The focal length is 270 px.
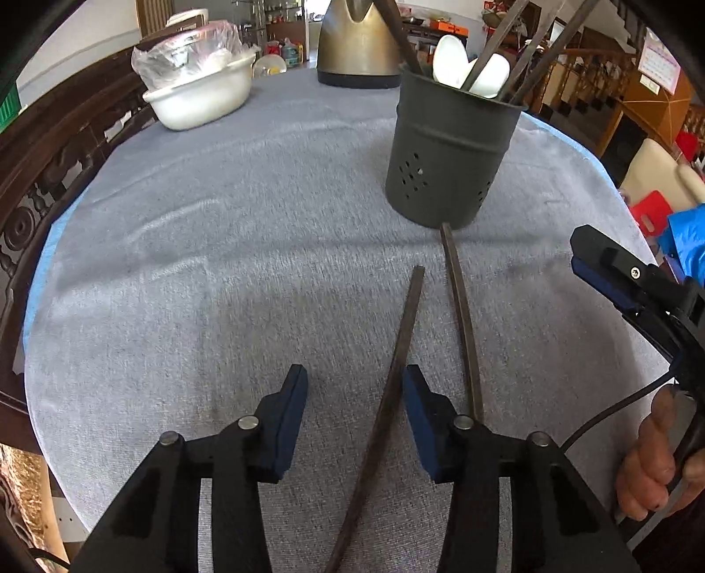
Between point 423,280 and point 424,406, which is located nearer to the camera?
point 424,406

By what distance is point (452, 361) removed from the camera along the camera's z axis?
0.129 meters

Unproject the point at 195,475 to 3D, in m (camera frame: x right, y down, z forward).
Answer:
(-0.048, 0.053, 0.060)

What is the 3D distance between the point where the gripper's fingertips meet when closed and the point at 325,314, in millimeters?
33

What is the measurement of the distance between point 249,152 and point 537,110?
3.014 m

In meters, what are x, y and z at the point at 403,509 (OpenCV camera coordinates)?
(0.023, 0.092, 0.093)

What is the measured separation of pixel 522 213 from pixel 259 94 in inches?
15.99

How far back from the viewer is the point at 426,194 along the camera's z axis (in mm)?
147

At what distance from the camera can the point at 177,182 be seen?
0.645 ft

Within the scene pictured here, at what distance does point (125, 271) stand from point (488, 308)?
0.813ft

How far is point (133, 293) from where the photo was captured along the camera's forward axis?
13.9cm

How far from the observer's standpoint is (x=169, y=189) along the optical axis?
192 mm

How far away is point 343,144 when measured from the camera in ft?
0.731

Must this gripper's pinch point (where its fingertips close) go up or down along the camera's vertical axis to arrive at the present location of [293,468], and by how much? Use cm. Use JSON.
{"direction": "down", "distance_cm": 3.8}

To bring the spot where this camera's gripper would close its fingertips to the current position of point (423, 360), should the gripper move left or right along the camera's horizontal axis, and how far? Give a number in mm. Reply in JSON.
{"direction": "right", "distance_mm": 36}

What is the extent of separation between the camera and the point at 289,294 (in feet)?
0.471

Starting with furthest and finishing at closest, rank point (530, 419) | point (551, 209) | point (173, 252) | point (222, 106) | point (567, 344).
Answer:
point (222, 106), point (551, 209), point (173, 252), point (567, 344), point (530, 419)

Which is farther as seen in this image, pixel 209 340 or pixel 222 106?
pixel 222 106

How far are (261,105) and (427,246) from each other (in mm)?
316

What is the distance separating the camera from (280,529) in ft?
0.283

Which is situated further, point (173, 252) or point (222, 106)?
point (222, 106)

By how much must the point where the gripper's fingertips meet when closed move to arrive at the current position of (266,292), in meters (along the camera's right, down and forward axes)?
(-0.046, -0.041, 0.013)

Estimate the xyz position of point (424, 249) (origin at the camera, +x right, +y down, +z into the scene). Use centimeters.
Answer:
(4.6, -3.3, 16.3)

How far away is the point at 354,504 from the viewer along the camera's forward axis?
95 millimetres

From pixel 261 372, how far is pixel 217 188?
15.7 cm

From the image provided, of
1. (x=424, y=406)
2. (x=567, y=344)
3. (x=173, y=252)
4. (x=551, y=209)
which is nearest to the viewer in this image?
(x=424, y=406)

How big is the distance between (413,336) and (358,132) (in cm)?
21.8
